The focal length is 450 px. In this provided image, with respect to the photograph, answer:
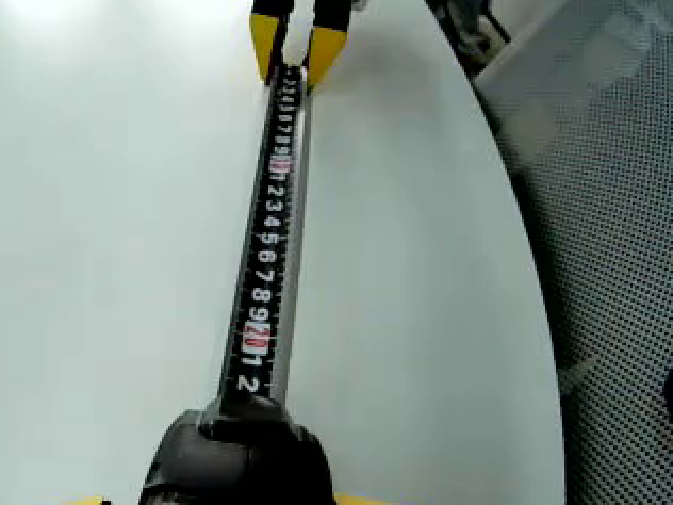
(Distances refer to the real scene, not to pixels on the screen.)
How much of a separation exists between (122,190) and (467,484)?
0.721 ft

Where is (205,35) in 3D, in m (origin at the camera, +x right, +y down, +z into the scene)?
(-0.097, -0.176, 0.322)

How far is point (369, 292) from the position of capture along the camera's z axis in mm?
212

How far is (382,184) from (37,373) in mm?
202

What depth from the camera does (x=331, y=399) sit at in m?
0.179

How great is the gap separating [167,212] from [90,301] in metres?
0.061

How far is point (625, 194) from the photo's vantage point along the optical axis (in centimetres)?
25.5

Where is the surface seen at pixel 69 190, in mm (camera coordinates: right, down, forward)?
(-140, -35, 209)

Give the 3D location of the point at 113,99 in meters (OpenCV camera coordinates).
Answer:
(-0.141, -0.103, 0.258)

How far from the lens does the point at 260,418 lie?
10.3cm

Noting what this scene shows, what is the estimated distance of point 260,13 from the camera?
0.275 meters

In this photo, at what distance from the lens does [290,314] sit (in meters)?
0.196

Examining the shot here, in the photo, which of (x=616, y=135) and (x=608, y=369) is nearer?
(x=608, y=369)

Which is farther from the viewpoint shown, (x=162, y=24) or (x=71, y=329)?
(x=162, y=24)

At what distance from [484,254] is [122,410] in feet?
0.647

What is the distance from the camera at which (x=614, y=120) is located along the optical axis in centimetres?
26.8

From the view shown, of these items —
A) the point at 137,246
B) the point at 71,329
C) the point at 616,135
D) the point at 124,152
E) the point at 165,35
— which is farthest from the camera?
the point at 165,35

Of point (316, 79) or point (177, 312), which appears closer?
point (177, 312)

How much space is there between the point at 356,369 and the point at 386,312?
1.29 inches

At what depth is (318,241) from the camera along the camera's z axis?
8.78 inches

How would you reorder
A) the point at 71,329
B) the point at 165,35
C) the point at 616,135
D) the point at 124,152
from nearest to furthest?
the point at 71,329 → the point at 124,152 → the point at 616,135 → the point at 165,35

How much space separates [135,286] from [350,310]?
98 millimetres

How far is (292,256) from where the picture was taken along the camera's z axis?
0.212 meters
